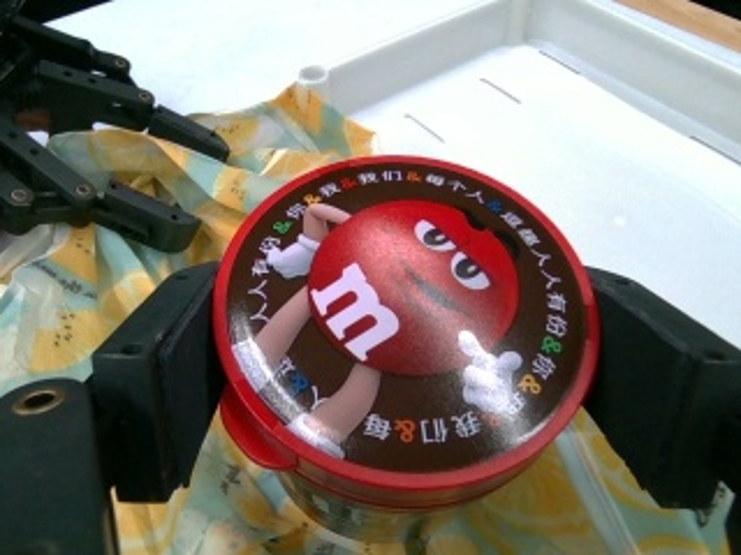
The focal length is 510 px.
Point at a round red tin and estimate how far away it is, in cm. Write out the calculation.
Pixel: (406, 301)
Edge pixels: (218, 337), (596, 330)
Size in pixels = sqrt((596 - 218)^2 + (337 - 330)^2) = 378 px
Real size ≈ 6.3 cm
Distance from the camera = focal length * real size / size in pixels = 510 * 6.3 / 378 = 8.5 cm
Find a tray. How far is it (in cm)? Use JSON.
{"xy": [670, 70], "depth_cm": 29.0}
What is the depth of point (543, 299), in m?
0.087
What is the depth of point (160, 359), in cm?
6.9
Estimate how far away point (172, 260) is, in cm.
23.0
